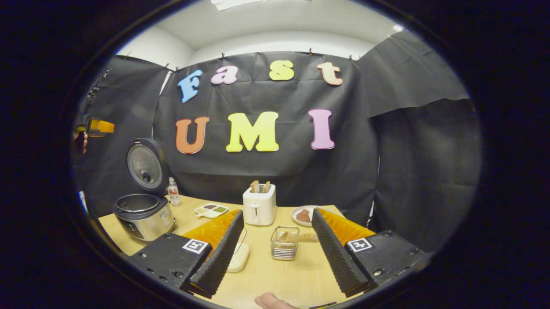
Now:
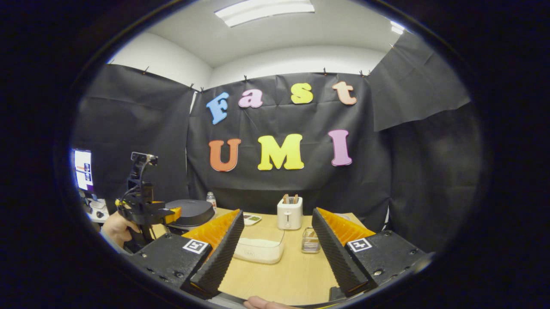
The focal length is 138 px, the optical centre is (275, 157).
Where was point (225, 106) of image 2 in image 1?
[197, 83]
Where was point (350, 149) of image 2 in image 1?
[332, 132]
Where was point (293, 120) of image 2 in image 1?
[269, 97]
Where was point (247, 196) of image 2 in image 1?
[213, 182]
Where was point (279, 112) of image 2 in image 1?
[254, 88]
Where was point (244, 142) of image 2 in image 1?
[213, 121]
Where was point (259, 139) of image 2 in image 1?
[230, 116]
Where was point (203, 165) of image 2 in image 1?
[168, 147]
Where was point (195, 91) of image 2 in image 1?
[169, 70]
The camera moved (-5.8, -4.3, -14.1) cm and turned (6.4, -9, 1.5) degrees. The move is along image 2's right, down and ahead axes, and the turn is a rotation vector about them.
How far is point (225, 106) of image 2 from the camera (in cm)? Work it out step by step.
Same point in image 1: (197, 83)
Lens distortion: too large to triangulate
Estimated depth ≈ 123.1 cm
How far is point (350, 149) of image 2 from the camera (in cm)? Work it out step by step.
Same point in image 1: (332, 132)
Lens distortion: too large to triangulate
Estimated depth ≈ 98.8 cm
